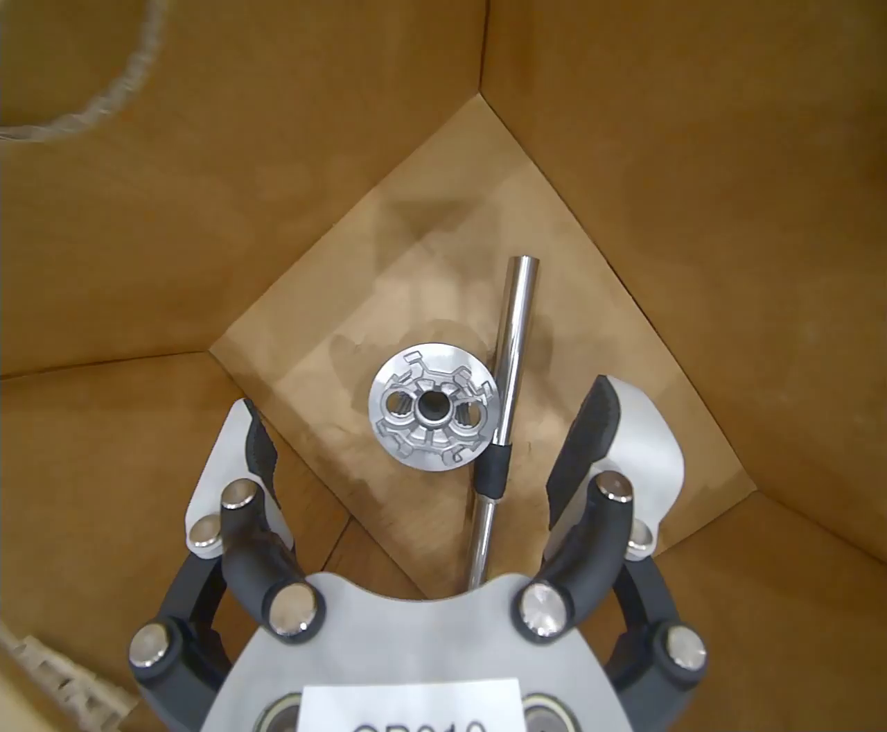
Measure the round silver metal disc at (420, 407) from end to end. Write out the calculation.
True size ≈ 6.3 cm
Endpoints: (369, 407), (499, 407)
Size in pixels = 499 - 369 = 130 px
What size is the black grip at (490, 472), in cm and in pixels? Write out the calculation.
True size ≈ 3.1 cm
Endpoints: (487, 496), (494, 444)
Size in pixels = sqrt((494 - 487)^2 + (496 - 444)^2) = 52 px
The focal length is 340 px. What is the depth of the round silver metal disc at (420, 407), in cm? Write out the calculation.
Depth = focal length * true size / size in pixels = 340 * 6.3 / 130 = 16.5 cm
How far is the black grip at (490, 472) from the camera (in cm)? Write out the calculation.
Depth = focal length * true size / size in pixels = 340 * 3.1 / 52 = 20.3 cm
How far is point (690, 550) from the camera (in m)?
0.195
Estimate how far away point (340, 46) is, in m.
0.098
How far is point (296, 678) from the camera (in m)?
0.052
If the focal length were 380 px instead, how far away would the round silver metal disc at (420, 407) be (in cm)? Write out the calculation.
Depth = focal length * true size / size in pixels = 380 * 6.3 / 130 = 18.4 cm
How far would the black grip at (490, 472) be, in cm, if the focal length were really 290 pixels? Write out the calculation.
Depth = focal length * true size / size in pixels = 290 * 3.1 / 52 = 17.3 cm
